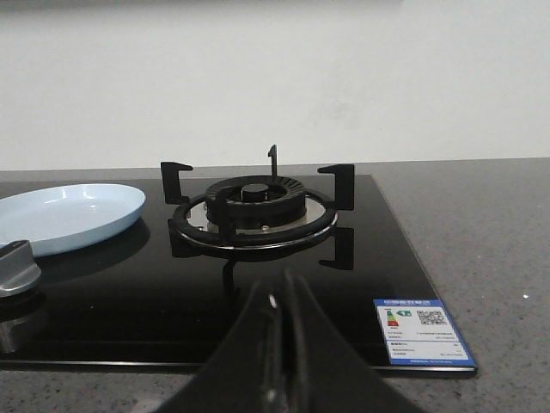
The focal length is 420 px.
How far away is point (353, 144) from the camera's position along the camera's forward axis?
0.718m

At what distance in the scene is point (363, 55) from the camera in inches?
26.39

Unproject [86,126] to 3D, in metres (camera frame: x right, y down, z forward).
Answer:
(-0.322, -0.121, 0.739)

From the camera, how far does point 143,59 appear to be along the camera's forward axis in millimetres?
695

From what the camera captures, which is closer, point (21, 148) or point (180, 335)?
point (180, 335)

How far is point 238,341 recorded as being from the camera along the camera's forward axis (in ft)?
0.271

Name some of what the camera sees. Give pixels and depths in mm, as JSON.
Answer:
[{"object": "energy label sticker", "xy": [421, 331], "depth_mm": 263}]

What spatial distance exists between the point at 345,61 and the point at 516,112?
285mm

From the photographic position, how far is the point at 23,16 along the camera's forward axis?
68.6cm

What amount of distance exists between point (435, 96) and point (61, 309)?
0.608 m

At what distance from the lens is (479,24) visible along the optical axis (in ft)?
2.118

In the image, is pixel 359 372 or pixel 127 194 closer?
pixel 359 372

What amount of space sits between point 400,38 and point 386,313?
510 mm

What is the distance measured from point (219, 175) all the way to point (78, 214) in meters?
0.245

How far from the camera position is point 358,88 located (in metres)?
0.687

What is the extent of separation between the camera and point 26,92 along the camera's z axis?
727mm

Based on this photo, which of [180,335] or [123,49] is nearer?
[180,335]

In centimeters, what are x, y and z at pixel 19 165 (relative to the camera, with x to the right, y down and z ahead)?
(-45.7, -5.6, 77.2)
